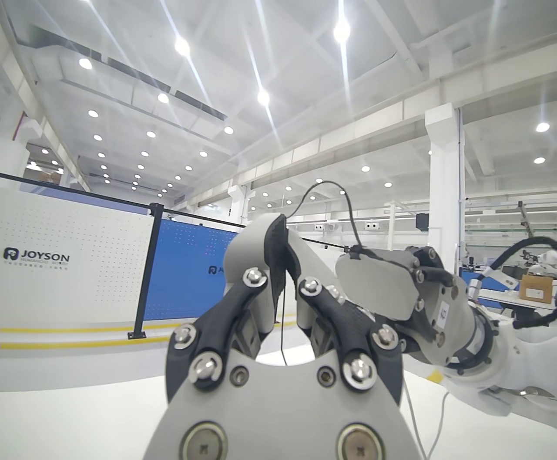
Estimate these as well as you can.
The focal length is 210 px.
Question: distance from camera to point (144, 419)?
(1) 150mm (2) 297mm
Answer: (2)

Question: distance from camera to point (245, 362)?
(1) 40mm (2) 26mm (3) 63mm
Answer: (3)

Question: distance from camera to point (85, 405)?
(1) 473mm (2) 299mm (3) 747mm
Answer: (2)

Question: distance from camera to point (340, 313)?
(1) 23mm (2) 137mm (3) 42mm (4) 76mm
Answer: (4)

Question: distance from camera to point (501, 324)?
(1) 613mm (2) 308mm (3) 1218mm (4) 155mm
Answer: (4)

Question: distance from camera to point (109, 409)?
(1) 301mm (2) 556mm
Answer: (1)

